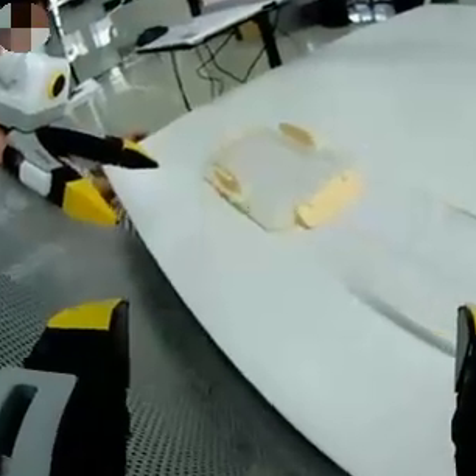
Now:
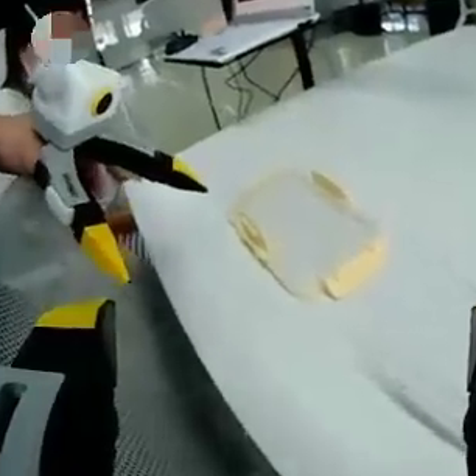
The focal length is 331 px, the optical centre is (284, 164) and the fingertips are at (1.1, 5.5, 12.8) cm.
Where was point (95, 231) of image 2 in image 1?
[77, 184]
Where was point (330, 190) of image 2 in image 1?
[299, 138]
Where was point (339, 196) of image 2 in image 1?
[309, 143]
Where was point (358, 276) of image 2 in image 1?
[331, 207]
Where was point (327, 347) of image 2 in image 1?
[305, 270]
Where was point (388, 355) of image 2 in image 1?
[366, 270]
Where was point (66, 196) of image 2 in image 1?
[41, 164]
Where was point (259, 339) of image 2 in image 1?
[237, 272]
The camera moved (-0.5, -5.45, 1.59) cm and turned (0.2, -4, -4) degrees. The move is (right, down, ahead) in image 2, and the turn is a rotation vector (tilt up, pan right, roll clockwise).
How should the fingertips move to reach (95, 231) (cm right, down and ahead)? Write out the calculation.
Match in image 1: (77, 184)
Lens distortion: too large to triangulate
Depth by eye ~ 21.3 cm
Right of the camera ~ -14.0 cm
Down from the camera ~ 5.0 cm
Offset = (right, down, depth) - fingertips = (-14.0, 5.0, 21.3) - (1.1, 5.5, 12.8) = (-15.1, -0.5, 8.5) cm
Between the fingers? no
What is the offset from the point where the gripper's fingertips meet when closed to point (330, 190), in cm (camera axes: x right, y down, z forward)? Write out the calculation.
Match in image 1: (299, 138)
Lens distortion: small
With the camera's turn undone = (299, 138) rotated by (-0.2, 4, 4) degrees = (324, 141)
Disparity in y = 141 - 190 = -49 px
Pixels from centre = 141 - 164 = -23 px
Depth = (focal length * move down - pixels from centre * move ahead) / disparity = (331 * (-5.45) - (-23) * 1.59) / (-49) = (-1803.95 - (-36.57)) / (-49) = -1767.38 / (-49) = 36.1 cm
Right of the camera = (x - centre x) * depth / focal length = (330 - 284) * 36.1 / 331 = 5.0 cm
Down from the camera = (y - centre y) * depth / focal length = (190 - 164) * 36.1 / 331 = 2.8 cm
Offset = (right, down, depth) - fingertips = (5.0, 2.8, 36.1) - (1.1, 5.5, 12.8) = (3.9, -2.7, 23.3) cm
Between the fingers? no
